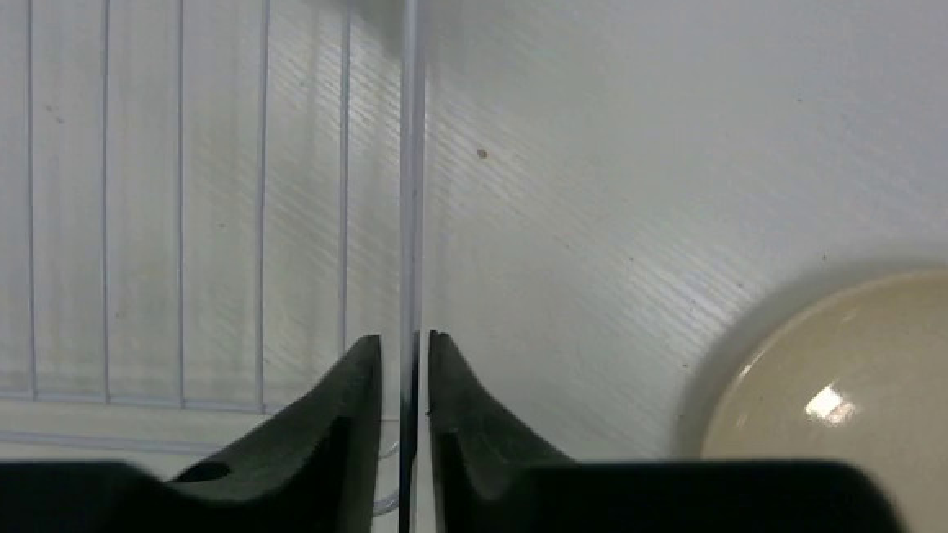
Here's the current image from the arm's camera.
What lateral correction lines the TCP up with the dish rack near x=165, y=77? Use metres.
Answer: The left-right offset of the dish rack near x=165, y=77 with respect to the end effector is 0.095 metres left.
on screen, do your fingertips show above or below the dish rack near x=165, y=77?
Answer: The fingertips appear below the dish rack near x=165, y=77 in the shot.
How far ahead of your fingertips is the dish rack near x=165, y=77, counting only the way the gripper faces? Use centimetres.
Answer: The approach depth from the fingertips to the dish rack near x=165, y=77 is about 13.3 centimetres.
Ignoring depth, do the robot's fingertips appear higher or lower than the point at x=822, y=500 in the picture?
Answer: The robot's fingertips are higher in the picture.
